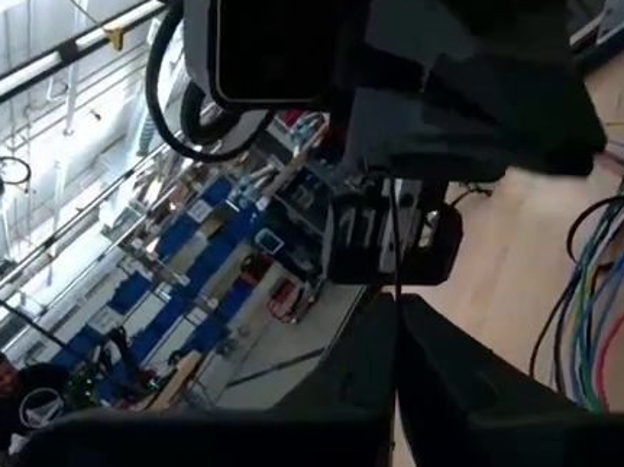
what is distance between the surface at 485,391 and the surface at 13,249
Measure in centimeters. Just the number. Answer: 508.1
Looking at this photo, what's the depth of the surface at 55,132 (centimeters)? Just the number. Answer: 403.5
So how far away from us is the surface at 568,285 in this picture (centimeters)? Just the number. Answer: 28.3
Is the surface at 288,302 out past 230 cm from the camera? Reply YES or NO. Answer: YES
